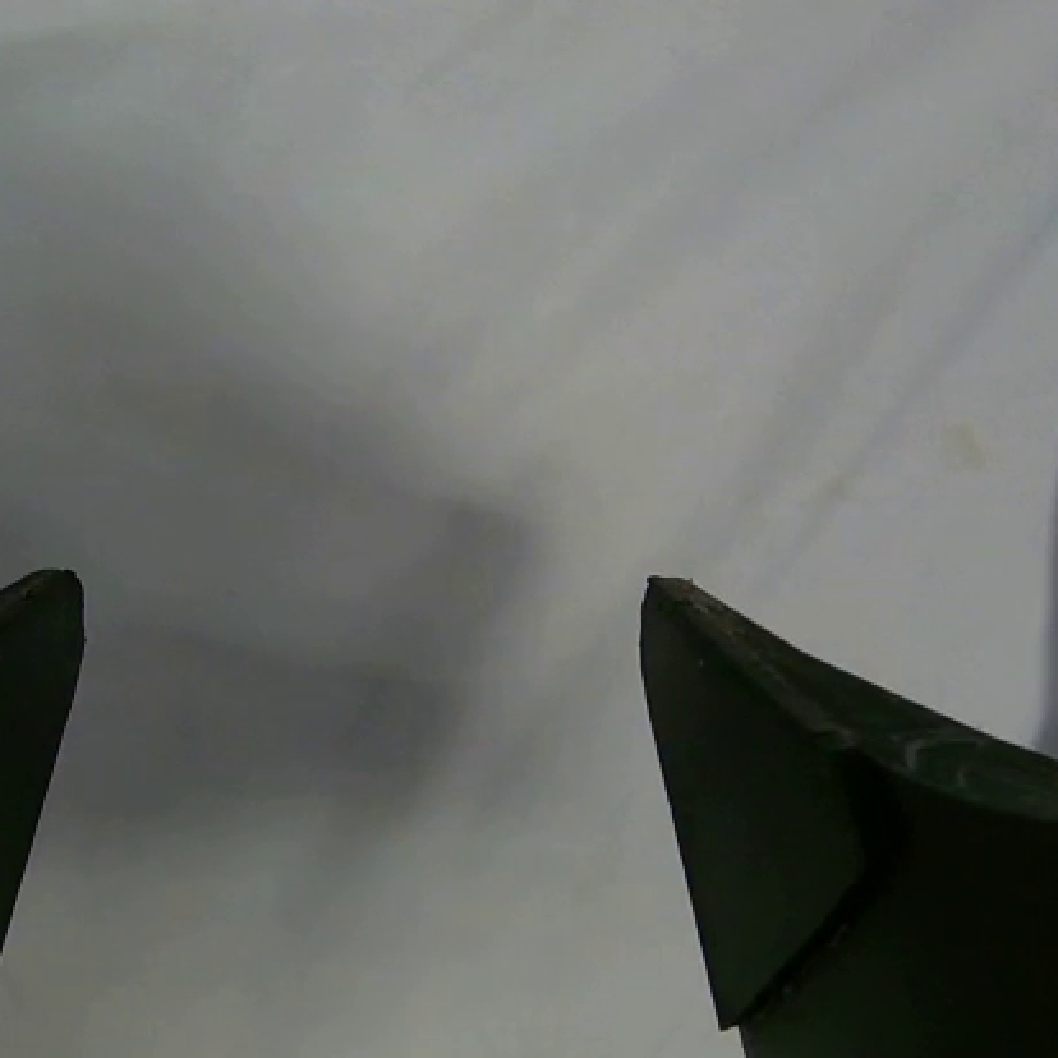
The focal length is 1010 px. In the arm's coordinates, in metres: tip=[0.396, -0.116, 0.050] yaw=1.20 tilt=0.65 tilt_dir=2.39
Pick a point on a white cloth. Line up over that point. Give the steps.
White cloth: pixel (387, 297)
Spot straight below the gripper: (310, 522)
Error right in the picture ≈ 0.014 m
Error up in the picture ≈ 0.041 m
Picture right, in the arm's axes = (cos(yaw), sin(yaw)) = (cos(1.20), sin(1.20)) = (0.362, 0.932)
Picture up, in the arm's axes = (-sin(yaw), cos(yaw)) = (-0.932, 0.362)
Move = error right × picture right + error up × picture up = 0.014 × (0.362, 0.932) + 0.041 × (-0.932, 0.362) = (-0.033, 0.028) m
Goal = tip + move = (0.396, -0.116) + (-0.033, 0.028) = (0.363, -0.088) m
Length of the move = √((-0.033)² + 0.028²) = 0.043 m
Lined up before the move (within 0.02 m)? 0.043 ≥ 0.02, so no
